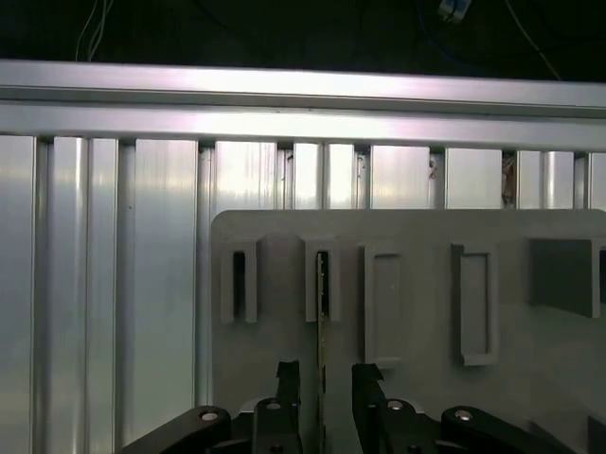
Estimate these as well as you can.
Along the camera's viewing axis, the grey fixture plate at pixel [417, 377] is 187 mm out.
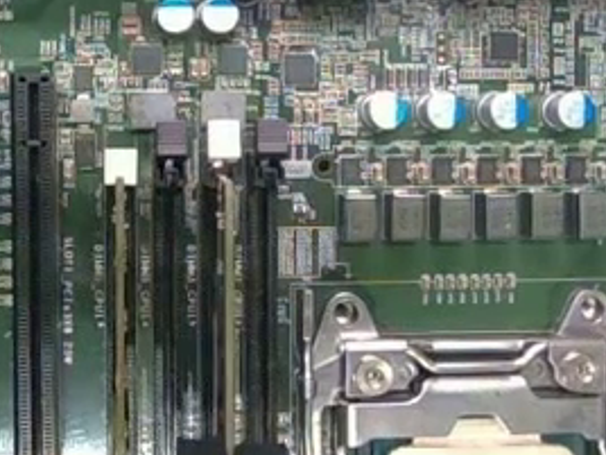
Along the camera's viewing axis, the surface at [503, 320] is 212 mm out.
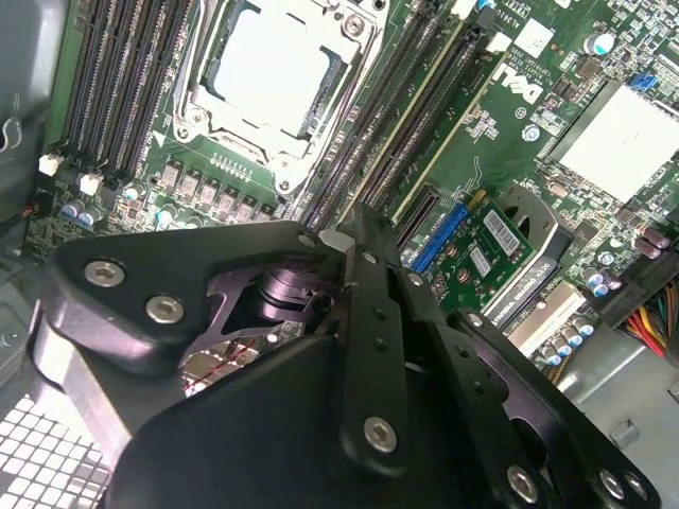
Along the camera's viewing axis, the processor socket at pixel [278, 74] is 187 mm out.
